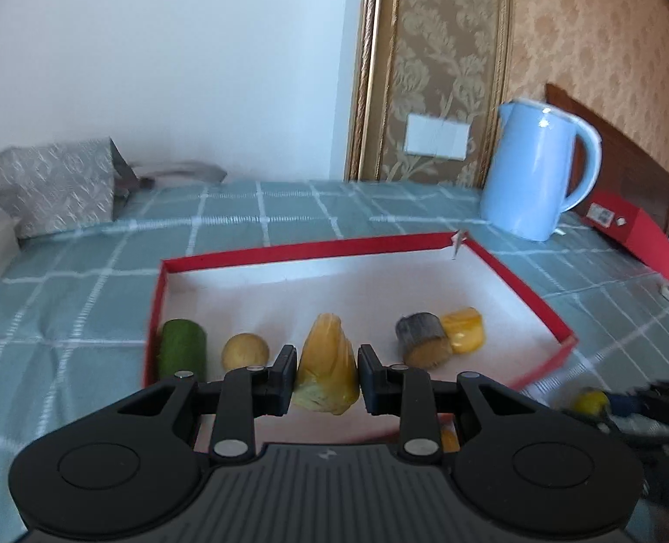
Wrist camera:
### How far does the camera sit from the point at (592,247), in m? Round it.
0.52

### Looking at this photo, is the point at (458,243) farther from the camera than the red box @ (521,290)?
Yep.

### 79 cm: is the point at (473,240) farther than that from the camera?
Nope.

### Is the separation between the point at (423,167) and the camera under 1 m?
Yep.

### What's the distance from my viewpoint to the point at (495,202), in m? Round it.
0.51

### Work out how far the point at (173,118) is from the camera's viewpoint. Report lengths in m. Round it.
0.59

